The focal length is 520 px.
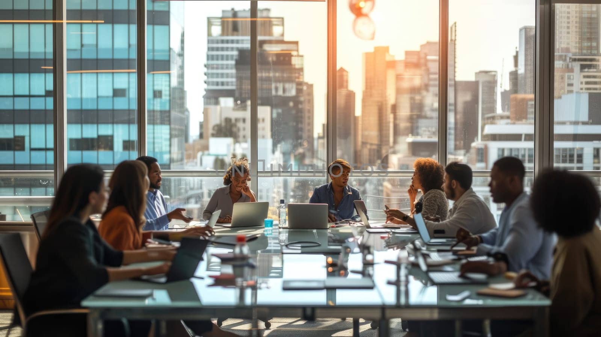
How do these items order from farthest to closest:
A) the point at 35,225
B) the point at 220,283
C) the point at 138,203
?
the point at 35,225, the point at 138,203, the point at 220,283

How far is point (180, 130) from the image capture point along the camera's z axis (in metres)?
5.44

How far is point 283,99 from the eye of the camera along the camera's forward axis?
545 centimetres

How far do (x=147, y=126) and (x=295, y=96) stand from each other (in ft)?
5.13

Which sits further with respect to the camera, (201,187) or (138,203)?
(201,187)

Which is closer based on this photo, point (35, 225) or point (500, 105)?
point (35, 225)

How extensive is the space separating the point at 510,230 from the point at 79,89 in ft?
14.4

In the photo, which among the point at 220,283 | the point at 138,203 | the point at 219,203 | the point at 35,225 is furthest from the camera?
the point at 219,203

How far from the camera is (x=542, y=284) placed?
215 cm

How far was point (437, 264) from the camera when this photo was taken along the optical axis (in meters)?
2.56

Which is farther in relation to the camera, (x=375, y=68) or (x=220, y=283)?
(x=375, y=68)

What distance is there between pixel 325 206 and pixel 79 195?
2.28 meters

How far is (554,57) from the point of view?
522cm

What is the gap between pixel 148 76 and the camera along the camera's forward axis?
5.36 meters

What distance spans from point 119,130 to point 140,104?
1.15ft

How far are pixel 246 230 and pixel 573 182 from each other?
8.23ft

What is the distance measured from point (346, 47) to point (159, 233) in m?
2.98

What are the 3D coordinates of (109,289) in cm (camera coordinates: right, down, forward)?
(-77, 49, 209)

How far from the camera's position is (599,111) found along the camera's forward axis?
5219 millimetres

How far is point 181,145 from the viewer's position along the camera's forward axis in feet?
17.8

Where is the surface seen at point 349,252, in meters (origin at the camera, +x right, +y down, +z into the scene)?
(0.28, 0.49, 3.03)

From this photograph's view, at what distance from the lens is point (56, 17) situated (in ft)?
17.0

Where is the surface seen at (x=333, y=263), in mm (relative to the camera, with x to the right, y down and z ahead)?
(170, 493, 2674)
